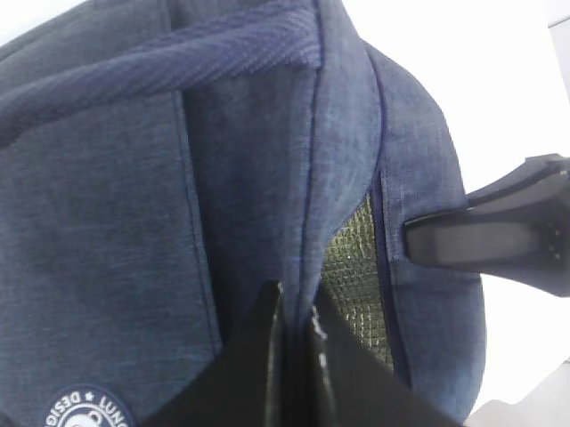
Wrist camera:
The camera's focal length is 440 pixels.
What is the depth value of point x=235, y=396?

6.8 cm

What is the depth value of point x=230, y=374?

7.5 cm

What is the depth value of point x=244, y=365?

7.8 cm

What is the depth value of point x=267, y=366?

7.8 cm

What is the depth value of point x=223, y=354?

8.2 cm

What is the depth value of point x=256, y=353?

8.2 cm

